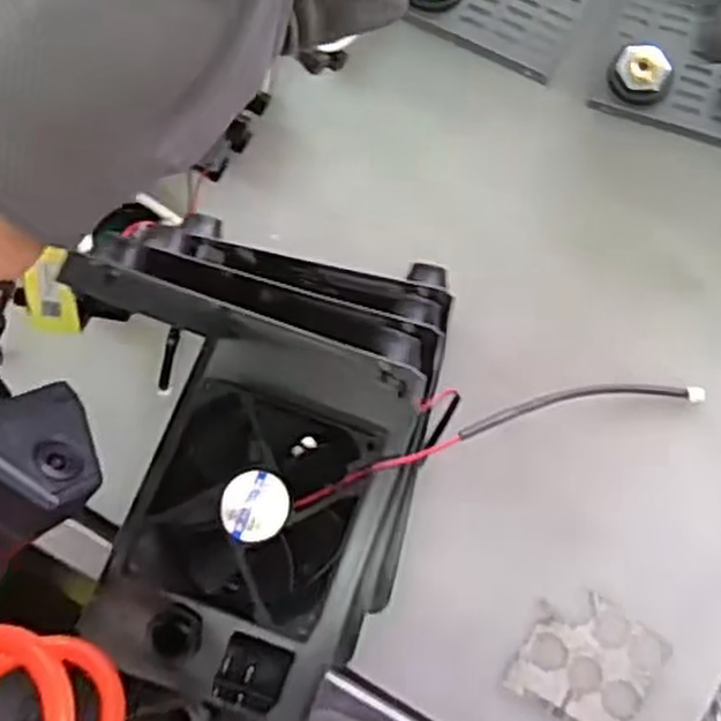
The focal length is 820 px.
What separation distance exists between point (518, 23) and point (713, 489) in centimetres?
30.4

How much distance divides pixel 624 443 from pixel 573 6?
0.878 ft

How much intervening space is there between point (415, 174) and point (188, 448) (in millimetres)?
201

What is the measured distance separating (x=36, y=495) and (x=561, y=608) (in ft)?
1.283

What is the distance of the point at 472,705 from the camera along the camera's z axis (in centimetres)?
53.5

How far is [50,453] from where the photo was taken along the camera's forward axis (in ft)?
0.693

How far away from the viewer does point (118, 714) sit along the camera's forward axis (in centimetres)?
36.3

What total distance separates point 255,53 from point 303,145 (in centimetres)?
28.8

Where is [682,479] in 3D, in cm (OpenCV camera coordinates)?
(19.8, 6.9, 50.7)

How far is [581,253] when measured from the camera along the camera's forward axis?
495mm

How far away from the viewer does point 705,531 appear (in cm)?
50.6

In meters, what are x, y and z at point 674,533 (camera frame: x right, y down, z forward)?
(0.192, 0.099, 0.510)

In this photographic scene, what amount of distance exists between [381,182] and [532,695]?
31.5 cm

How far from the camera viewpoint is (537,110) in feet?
1.547

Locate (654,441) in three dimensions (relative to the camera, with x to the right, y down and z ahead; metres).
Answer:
(0.183, 0.046, 0.510)

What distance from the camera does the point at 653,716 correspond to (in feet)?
1.733

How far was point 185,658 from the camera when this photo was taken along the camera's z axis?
1.454 ft

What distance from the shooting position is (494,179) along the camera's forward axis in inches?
19.41
